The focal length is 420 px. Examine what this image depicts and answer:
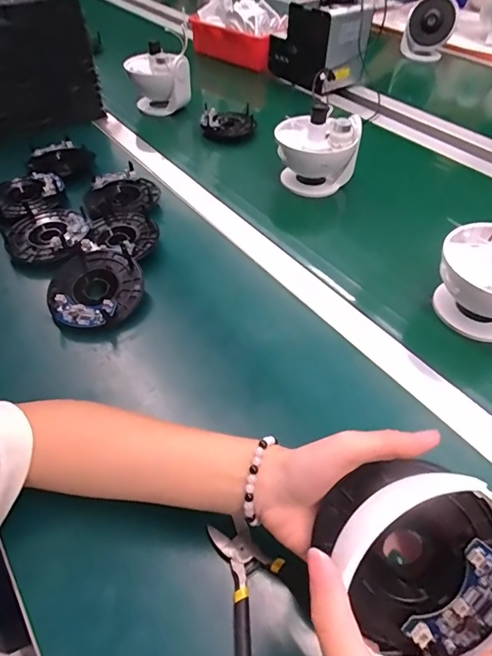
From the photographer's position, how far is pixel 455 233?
1.499ft

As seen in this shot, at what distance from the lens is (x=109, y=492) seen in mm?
297

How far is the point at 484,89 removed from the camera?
123.8 centimetres

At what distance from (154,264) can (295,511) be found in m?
0.34

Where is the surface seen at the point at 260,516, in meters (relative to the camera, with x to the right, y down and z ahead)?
(0.009, 0.119, 0.265)

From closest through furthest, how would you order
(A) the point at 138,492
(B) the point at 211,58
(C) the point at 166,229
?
(A) the point at 138,492 → (C) the point at 166,229 → (B) the point at 211,58

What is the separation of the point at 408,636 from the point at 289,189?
0.55 meters

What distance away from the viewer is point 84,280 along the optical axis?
18.19 inches

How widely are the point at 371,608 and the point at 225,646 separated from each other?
0.328 ft

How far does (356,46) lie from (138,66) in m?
0.44

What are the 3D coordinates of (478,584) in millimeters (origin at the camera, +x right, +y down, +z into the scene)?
(123, 136, 225)

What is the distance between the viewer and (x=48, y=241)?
50.7cm

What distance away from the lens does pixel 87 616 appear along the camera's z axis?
27.9 centimetres

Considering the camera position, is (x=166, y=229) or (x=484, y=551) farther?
(x=166, y=229)

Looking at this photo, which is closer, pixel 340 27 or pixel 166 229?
pixel 166 229

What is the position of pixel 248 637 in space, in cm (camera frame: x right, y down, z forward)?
(0.2, 19.8, 27.0)

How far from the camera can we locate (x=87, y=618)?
10.95 inches

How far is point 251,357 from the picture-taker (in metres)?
0.46

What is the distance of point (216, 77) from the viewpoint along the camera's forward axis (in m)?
1.04

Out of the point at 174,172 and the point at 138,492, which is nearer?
the point at 138,492

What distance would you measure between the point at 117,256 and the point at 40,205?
0.19 metres

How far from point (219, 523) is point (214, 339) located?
0.621ft

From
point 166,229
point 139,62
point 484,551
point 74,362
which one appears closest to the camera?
point 484,551
